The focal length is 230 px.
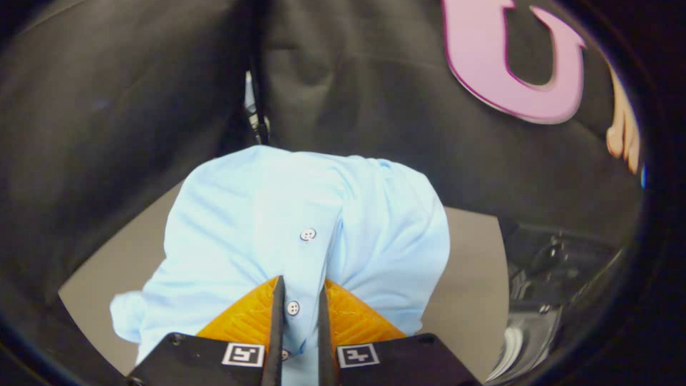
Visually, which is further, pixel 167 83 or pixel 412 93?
pixel 412 93

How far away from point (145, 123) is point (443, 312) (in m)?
0.350

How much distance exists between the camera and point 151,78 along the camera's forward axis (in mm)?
159

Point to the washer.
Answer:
(549, 297)

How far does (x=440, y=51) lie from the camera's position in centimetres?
29.5

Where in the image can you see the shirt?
(303, 226)

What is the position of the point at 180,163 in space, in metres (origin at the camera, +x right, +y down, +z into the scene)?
(-0.204, -0.045, 0.242)

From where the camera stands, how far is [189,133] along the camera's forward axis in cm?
24.2

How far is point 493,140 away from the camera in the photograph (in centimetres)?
36.3

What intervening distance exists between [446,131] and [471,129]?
0.050 meters

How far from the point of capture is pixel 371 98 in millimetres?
398

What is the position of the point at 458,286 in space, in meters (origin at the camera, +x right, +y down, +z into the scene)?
(0.093, 0.082, 0.154)

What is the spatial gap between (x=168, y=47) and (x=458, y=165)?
523 mm

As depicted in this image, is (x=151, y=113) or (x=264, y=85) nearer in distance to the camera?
(x=151, y=113)

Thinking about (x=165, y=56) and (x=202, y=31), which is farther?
(x=202, y=31)

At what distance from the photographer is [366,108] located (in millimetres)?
414

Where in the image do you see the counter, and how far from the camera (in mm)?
(467, 283), 154 mm

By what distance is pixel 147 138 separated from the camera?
0.189 meters

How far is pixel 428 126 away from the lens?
1.326 feet

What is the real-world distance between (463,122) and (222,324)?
454 mm
